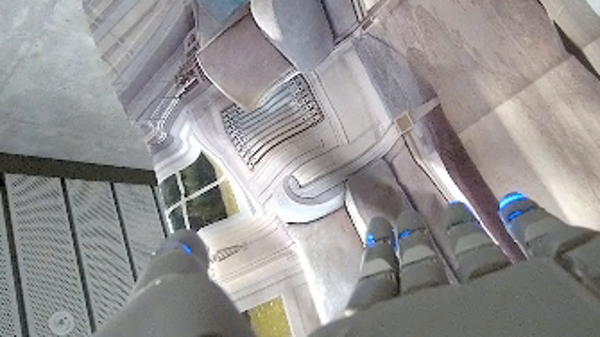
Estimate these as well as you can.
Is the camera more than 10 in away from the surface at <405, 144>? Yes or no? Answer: yes
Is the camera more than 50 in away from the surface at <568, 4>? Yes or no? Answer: no
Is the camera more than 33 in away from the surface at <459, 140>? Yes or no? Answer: no
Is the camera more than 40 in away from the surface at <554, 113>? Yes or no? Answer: no
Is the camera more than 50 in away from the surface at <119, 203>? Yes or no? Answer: yes
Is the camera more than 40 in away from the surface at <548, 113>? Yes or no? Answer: no
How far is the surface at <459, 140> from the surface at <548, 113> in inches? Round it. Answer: 4 in
